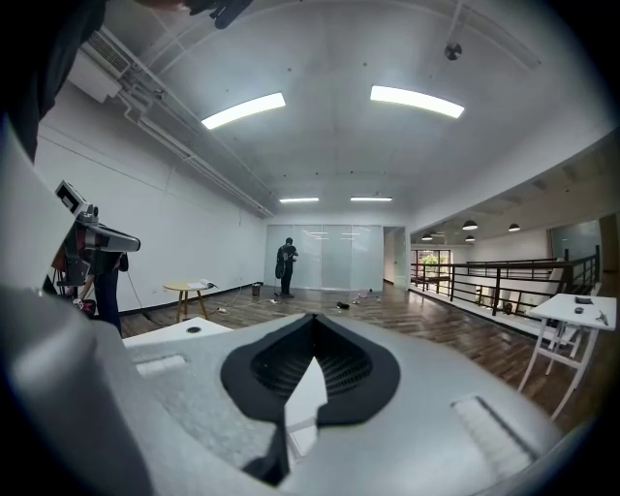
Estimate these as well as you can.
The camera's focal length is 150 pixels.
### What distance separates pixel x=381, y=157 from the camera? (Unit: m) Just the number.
3.12

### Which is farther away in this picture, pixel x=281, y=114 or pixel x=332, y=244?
pixel x=332, y=244

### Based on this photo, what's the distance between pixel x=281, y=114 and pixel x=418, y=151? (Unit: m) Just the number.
3.05

